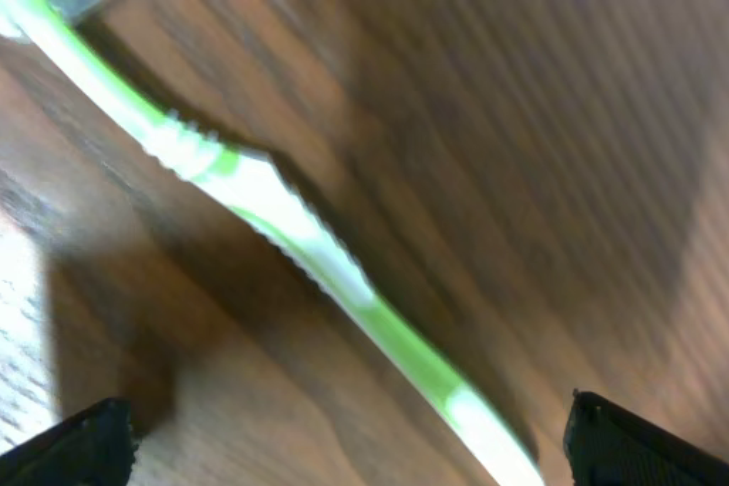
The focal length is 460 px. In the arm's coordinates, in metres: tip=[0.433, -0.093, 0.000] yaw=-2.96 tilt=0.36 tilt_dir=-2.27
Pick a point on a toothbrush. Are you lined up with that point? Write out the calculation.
Toothbrush: at (232, 172)
Going straight down, the gripper lands at: (319, 386)
Error right in the picture ≈ -0.018 m
Error up in the picture ≈ 0.050 m
Picture right, in the arm's axes = (cos(yaw), sin(yaw)) = (cos(-2.96), sin(-2.96)) = (-0.984, -0.181)
Picture up, in the arm's axes = (-sin(yaw), cos(yaw)) = (0.181, -0.984)
Move = error right × picture right + error up × picture up = -0.018 × (-0.984, -0.181) + 0.050 × (0.181, -0.984) = (0.027, -0.046) m
Goal = tip + move = (0.433, -0.093) + (0.027, -0.046) = (0.460, -0.139) m
Distance to move = √(0.027² + (-0.046)²) = 0.053 m
Lined up (within 0.02 m)? 0.053 ≥ 0.02, so no
